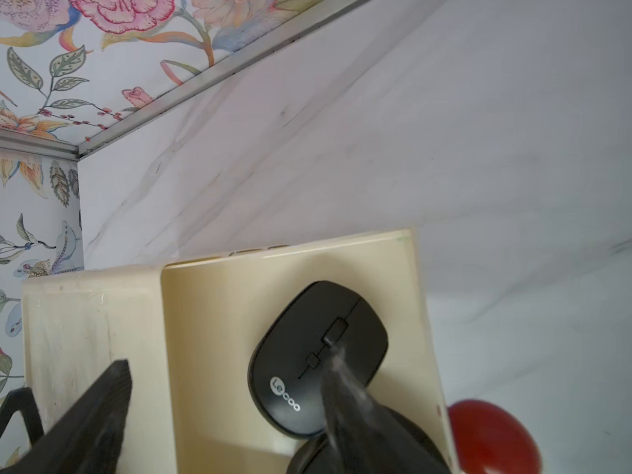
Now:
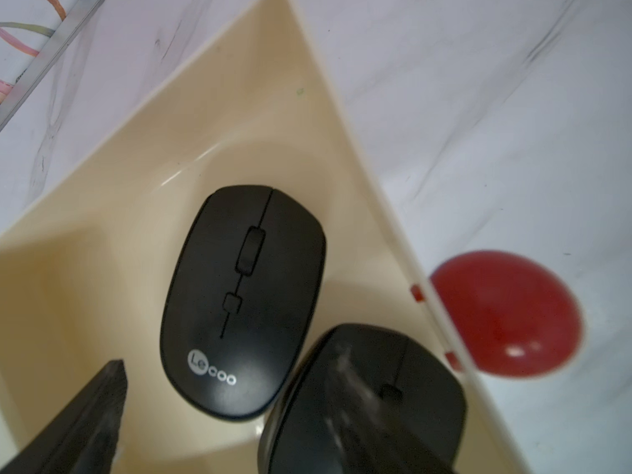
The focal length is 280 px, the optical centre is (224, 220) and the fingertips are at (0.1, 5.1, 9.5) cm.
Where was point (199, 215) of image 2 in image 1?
[303, 293]
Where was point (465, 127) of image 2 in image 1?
[532, 285]
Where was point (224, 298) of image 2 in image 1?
[308, 355]
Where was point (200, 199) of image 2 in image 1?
[304, 281]
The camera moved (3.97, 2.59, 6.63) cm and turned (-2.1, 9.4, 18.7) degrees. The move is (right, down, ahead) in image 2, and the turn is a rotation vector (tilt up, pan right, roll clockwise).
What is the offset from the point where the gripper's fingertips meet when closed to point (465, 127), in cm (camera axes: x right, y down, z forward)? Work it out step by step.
In image 1: (532, 285)
Lens distortion: small, but non-square pixels can throw off triangulation
Estimated depth: about 20.7 cm
Right of the camera: about 17.9 cm
Down from the camera: about -6.4 cm
Offset = (right, down, depth) - fingertips = (17.9, -6.4, 20.7) - (0.1, 5.1, 9.5) = (17.8, -11.5, 11.2) cm
Between the fingers? no
